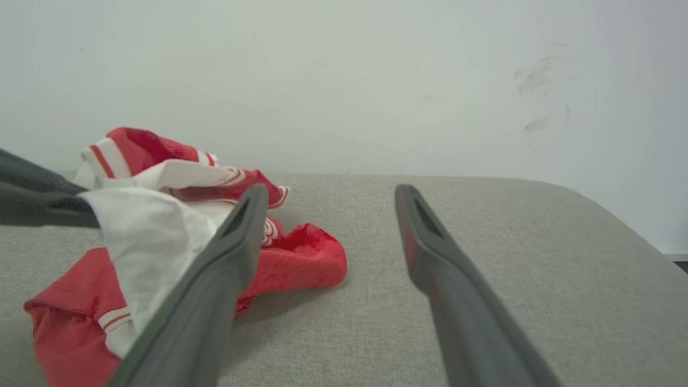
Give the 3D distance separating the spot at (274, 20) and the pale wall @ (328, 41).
10.1 centimetres
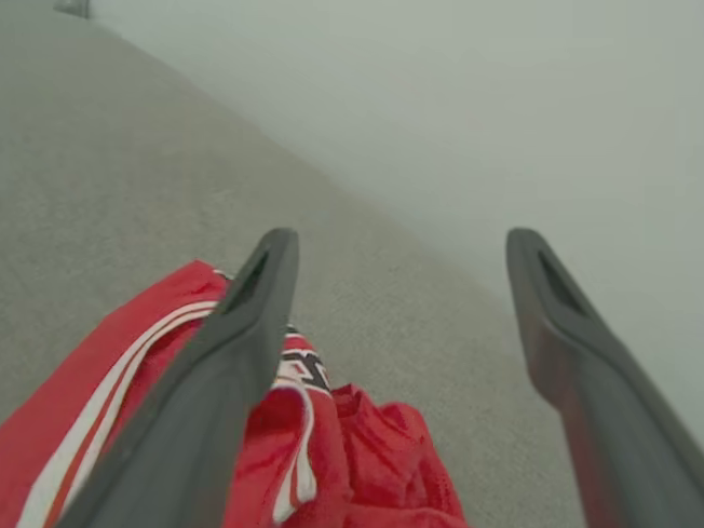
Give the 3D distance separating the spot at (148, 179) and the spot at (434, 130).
38.2 centimetres
